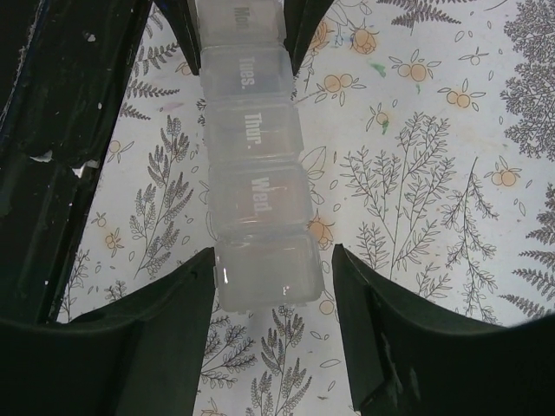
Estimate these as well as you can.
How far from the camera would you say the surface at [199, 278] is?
Looks like 4.7 inches.
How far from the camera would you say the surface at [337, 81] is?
Looks like 9.3 inches.
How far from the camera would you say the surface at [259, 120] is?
Looks like 5.9 inches.
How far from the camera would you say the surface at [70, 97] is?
Looks like 9.4 inches.
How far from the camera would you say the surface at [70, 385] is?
Looks like 2.0 inches.
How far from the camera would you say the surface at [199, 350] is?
Looks like 4.7 inches.
